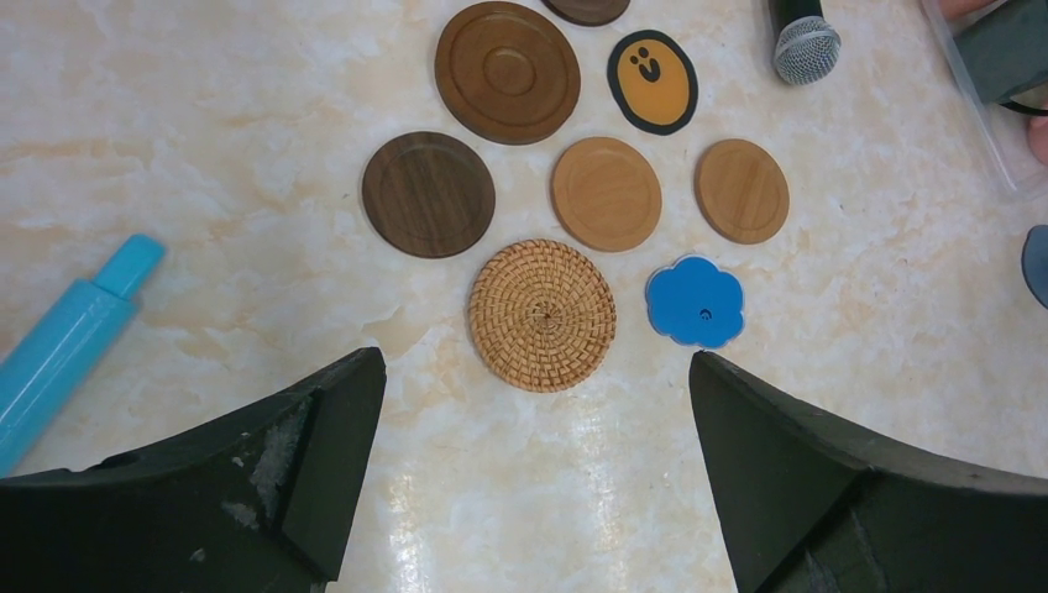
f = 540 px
<question>What is the distance between the camera and the blue flower-shaped coaster seen at (692,290), in cm? Just the number.</question>
<answer>41.7</answer>
<question>What depth does the camera see the tan coaster seen at (540,299) at, in cm? Just the number.</question>
<answer>37.6</answer>
<question>Distance between the tan coaster seen at (540,299) and the blue flower-shaped coaster seen at (692,290) please
Give it in cm. Just the number.</question>
<answer>12.6</answer>
<question>How wide is the tan coaster seen at (540,299) from the gripper's point of view, in cm? Just the number.</question>
<answer>10.6</answer>
<question>The tan disc seen at (606,182) — depth, in cm? Just the number.</question>
<answer>40.6</answer>
